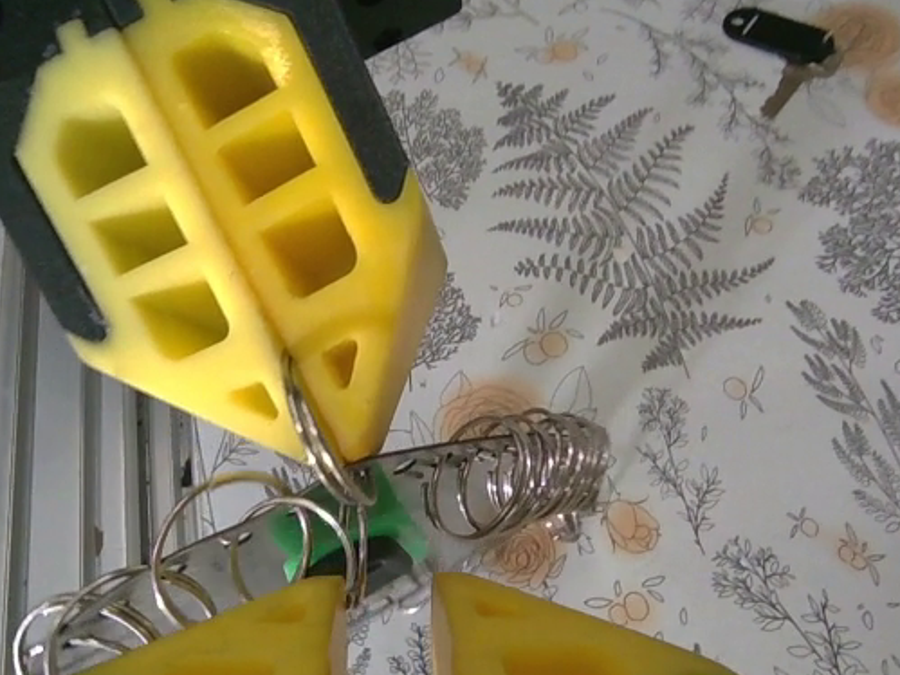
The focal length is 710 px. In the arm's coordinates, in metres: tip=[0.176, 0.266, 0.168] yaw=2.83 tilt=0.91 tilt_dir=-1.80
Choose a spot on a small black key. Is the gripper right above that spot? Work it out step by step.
Small black key: at (776, 35)
Where the gripper would land: (439, 661)
Offset right in the picture ≈ 0.168 m
Offset up in the picture ≈ 0.255 m
Picture right, in the arm's axes = (cos(yaw), sin(yaw)) = (cos(2.83), sin(2.83)) = (-0.952, 0.307)
Picture up, in the arm's axes = (-sin(yaw), cos(yaw)) = (-0.307, -0.952)
Move = offset right × picture right + offset up × picture up = 0.168 × (-0.952, 0.307) + 0.255 × (-0.307, -0.952) = (-0.238, -0.191) m
New position = tip + move = (0.176, 0.266) + (-0.238, -0.191) = (-0.062, 0.075) m
Distance to move = √((-0.238)² + (-0.191)²) = 0.305 m
Lined up (within 0.02 m)? 0.305 ≥ 0.02, so no
